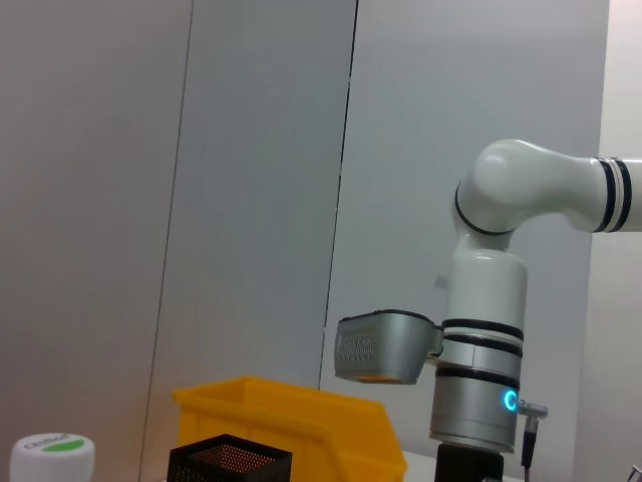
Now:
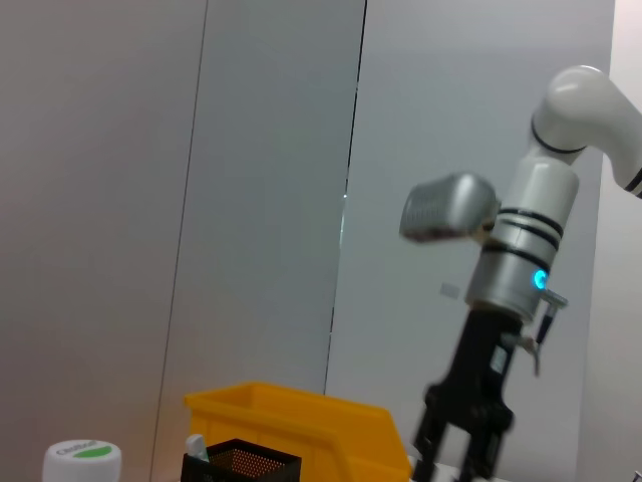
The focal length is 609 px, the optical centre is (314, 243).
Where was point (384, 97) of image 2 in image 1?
[378, 88]
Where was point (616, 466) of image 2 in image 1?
[613, 461]
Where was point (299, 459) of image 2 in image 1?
[290, 454]
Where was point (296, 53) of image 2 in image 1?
[288, 42]
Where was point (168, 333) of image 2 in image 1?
[156, 327]
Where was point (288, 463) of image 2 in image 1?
[278, 458]
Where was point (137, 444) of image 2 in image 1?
[126, 440]
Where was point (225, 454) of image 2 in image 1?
[214, 450]
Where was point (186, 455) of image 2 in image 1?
[173, 451]
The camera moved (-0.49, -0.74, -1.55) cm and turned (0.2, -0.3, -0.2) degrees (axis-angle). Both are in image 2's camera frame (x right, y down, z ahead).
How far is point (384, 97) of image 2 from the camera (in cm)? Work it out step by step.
Match in image 1: (378, 88)
Lens distortion: small
Without the rotation = (378, 88) rotated by (-0.2, 0.3, 0.2) degrees = (382, 90)
Parallax in y = 90 - 97 = -7 px, too small to triangulate
Depth by eye ≈ 104.6 cm
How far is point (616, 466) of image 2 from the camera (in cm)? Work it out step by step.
Match in image 1: (613, 461)
Lens distortion: small
Without the rotation = (613, 461) rotated by (-0.2, 0.3, 0.2) degrees = (617, 465)
Parallax in x = 617 - 616 = 1 px, too small to triangulate
Depth by eye ≈ 203.4 cm
